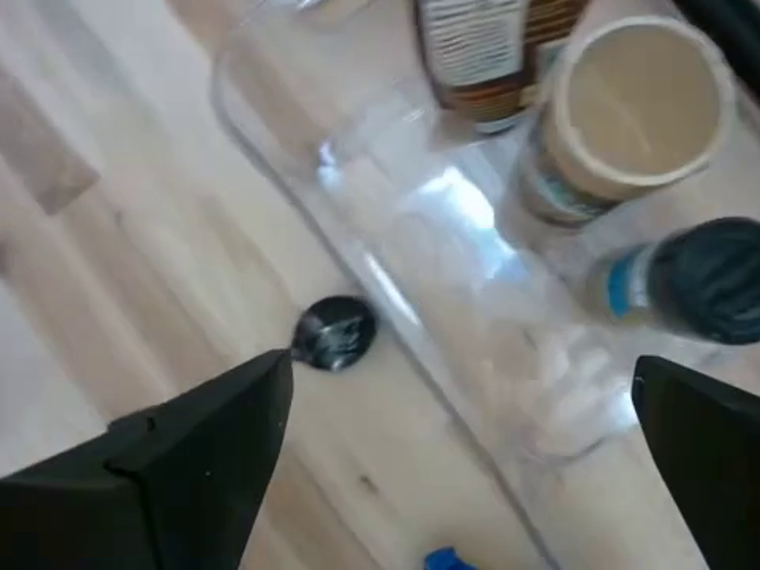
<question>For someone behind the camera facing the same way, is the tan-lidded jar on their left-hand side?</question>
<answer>no</answer>
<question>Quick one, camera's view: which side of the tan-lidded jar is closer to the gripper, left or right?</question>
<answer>left</answer>
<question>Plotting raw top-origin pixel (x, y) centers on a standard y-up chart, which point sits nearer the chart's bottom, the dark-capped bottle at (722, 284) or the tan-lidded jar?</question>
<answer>the tan-lidded jar</answer>
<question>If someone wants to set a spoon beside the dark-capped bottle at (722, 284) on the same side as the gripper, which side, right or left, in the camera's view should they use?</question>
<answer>left</answer>
